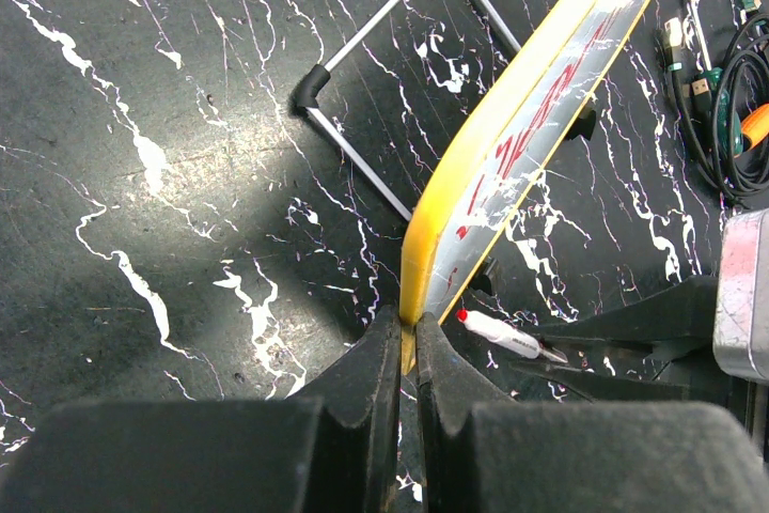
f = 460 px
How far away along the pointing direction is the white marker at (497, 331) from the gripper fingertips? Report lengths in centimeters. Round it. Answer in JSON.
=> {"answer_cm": 2}
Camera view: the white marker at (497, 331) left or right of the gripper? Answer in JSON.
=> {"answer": "right"}
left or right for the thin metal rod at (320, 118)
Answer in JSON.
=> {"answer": "left"}
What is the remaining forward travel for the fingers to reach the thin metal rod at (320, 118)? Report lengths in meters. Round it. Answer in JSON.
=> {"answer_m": 0.15}
